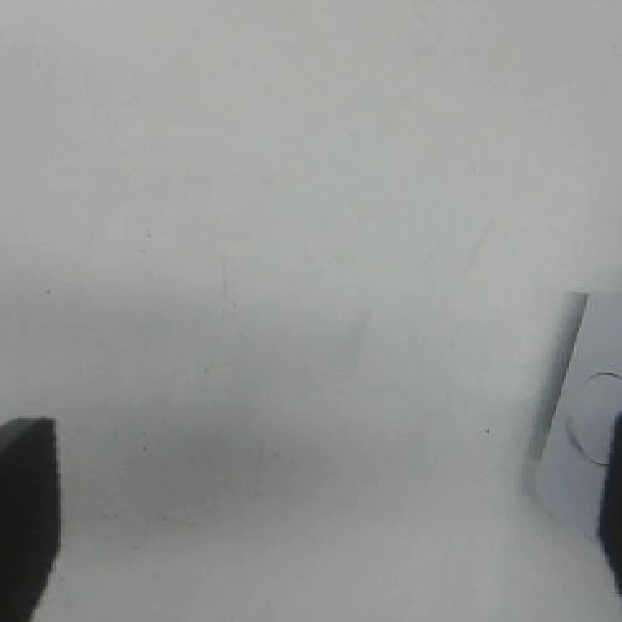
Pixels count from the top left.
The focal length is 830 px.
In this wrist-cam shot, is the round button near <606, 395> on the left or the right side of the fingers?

Right, judging by the image.

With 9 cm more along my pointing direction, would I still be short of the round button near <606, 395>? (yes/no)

yes

